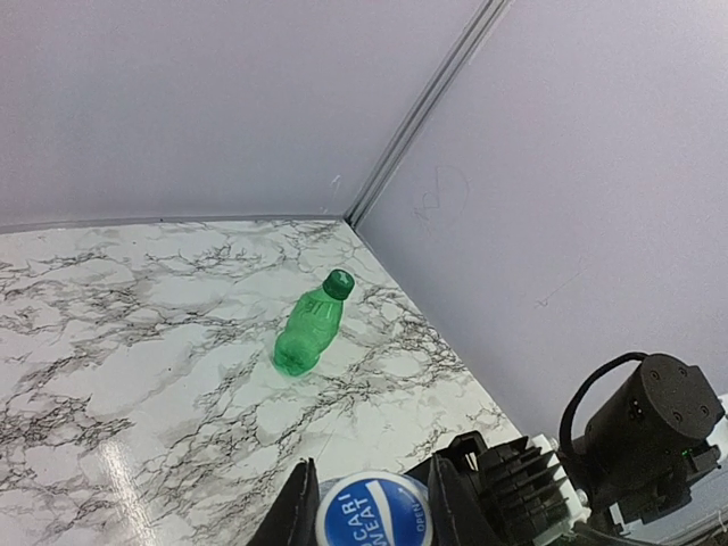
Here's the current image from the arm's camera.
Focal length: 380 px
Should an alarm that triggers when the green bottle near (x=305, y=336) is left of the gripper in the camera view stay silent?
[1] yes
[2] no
[2] no
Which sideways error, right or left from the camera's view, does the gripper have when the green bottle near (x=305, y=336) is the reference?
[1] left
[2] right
[2] right
